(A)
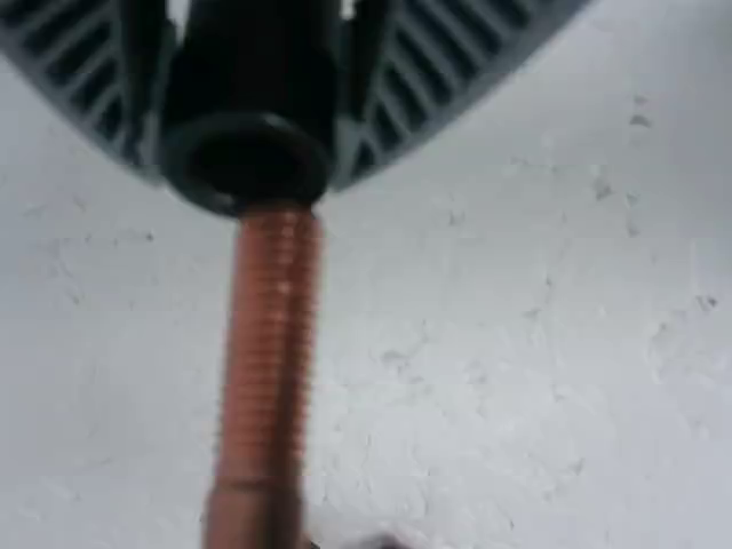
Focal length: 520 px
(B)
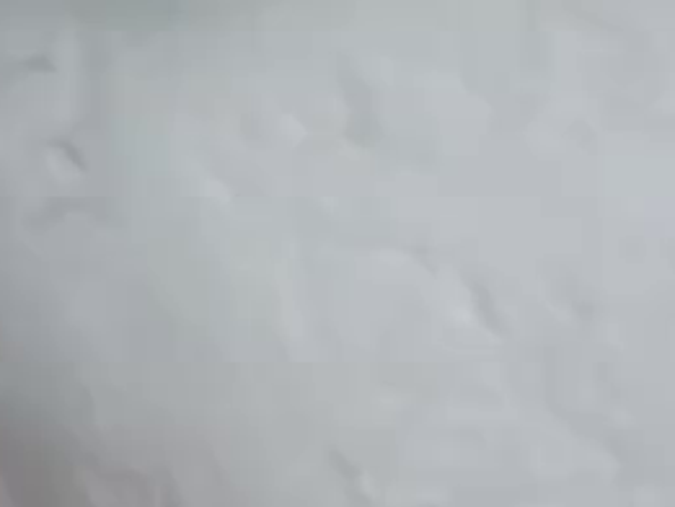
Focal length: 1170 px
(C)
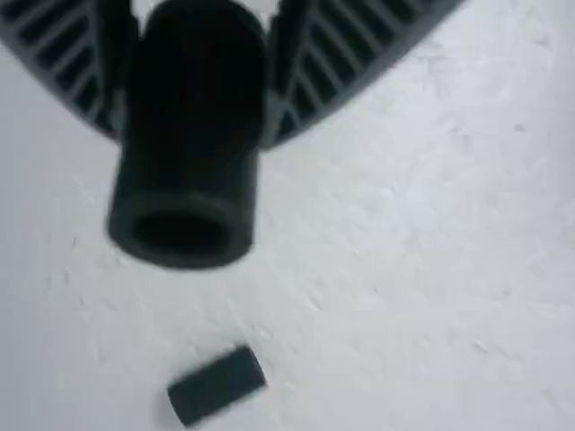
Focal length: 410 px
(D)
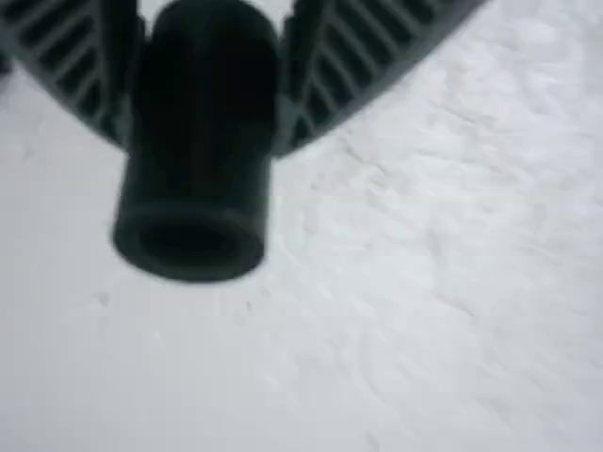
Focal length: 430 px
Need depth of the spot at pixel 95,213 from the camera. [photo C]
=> 34.2 centimeters
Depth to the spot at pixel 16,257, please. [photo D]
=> 28.0 centimeters
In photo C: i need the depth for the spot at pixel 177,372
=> 30.8 centimeters
